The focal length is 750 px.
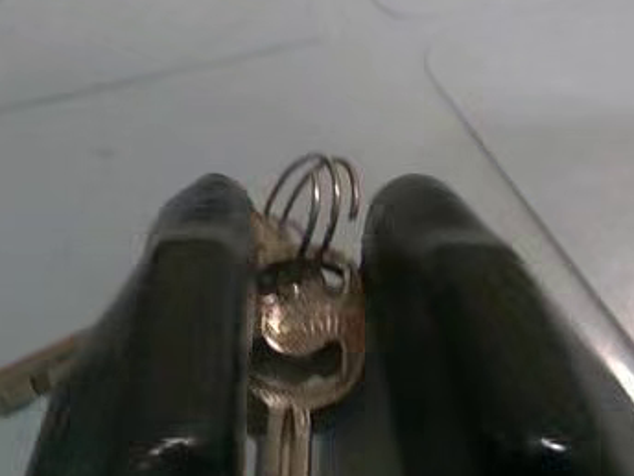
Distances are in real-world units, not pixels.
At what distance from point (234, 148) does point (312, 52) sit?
0.030 m

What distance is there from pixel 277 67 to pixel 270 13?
19mm

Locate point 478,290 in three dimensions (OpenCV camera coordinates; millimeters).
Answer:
(17, 5, 81)

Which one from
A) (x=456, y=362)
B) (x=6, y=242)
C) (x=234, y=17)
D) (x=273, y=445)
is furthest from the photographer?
(x=234, y=17)

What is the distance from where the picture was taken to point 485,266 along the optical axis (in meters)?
0.086

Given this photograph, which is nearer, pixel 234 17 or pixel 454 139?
pixel 454 139

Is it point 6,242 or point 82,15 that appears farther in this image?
point 82,15

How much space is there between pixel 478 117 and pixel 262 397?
2.55 inches

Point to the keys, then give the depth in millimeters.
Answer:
(293, 331), 101 millimeters

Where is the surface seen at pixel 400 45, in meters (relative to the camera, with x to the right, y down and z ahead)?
(0.016, -0.038, 0.146)

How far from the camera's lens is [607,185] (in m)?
0.121

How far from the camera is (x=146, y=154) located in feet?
0.431

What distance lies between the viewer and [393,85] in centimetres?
13.8

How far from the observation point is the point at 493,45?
0.144 m

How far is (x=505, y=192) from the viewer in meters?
0.120

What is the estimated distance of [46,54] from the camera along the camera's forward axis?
0.153 m

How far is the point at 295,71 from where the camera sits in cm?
14.3

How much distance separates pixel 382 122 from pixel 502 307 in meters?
0.061
